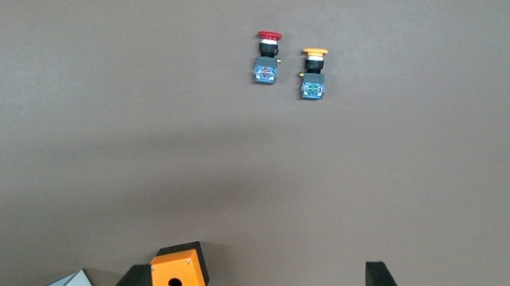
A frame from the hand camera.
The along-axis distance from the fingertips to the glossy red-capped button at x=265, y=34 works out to 403 mm.
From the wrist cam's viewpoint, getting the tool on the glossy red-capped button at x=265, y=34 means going up.
